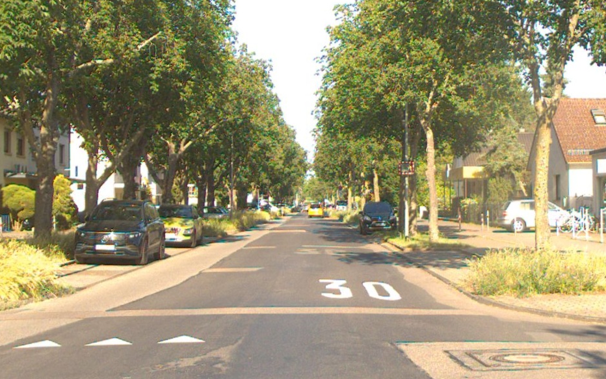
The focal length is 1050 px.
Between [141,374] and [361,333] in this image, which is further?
[361,333]

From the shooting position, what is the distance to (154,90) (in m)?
34.2

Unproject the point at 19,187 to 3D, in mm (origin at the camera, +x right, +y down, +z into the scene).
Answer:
(-14770, -108, 55528)

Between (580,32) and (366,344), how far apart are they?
1031cm

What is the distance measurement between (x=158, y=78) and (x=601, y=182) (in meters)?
23.6

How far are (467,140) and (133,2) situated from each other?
83.9 feet

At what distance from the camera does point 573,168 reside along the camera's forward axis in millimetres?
50733

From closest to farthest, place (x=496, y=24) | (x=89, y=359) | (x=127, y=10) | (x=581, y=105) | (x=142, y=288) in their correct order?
1. (x=89, y=359)
2. (x=496, y=24)
3. (x=142, y=288)
4. (x=127, y=10)
5. (x=581, y=105)

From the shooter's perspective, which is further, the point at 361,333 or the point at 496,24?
the point at 496,24

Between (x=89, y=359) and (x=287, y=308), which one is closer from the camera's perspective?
(x=89, y=359)

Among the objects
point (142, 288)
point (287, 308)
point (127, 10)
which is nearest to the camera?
point (287, 308)

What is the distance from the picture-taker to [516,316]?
1435 centimetres

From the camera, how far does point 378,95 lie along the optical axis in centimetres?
3825

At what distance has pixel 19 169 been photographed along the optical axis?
59.7 metres

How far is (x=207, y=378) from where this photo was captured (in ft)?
29.4

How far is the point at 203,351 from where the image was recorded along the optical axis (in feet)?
35.0

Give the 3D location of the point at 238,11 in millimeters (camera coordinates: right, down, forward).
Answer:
(-2287, -6080, 37623)

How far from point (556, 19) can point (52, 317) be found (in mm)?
11038

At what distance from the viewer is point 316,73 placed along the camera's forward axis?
45.5 meters

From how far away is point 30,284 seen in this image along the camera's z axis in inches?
678

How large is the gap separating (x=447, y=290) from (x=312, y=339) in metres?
7.63

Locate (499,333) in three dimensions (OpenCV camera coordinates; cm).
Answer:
(222, 156, 1181)

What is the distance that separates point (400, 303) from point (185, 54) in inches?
776
